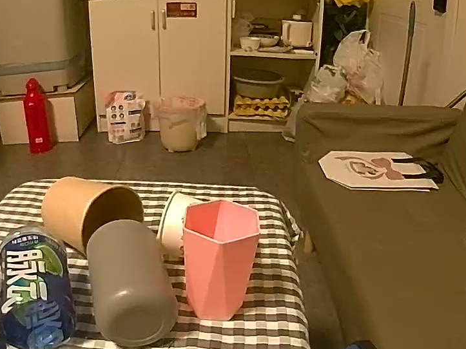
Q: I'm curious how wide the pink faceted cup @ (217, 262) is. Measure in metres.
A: About 0.057 m across.
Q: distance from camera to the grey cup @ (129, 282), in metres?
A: Its depth is about 0.309 m.
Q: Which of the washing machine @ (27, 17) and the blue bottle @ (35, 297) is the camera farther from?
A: Looks like the washing machine.
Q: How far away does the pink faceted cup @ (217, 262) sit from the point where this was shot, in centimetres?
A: The pink faceted cup @ (217, 262) sits about 30.9 cm away.
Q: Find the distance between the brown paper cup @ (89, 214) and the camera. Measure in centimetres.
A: 39.7 cm.
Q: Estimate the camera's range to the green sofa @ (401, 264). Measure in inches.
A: I'd estimate 28.0 in.
